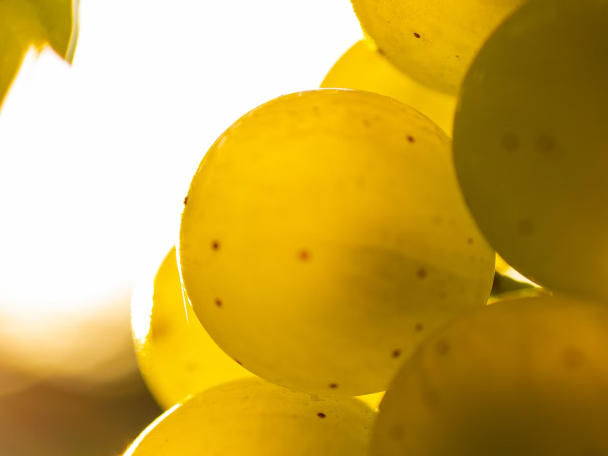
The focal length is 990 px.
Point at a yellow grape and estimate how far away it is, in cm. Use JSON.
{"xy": [329, 240], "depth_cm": 5.0}
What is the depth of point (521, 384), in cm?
4.2
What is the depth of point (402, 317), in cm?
5.2
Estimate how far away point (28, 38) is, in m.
0.062
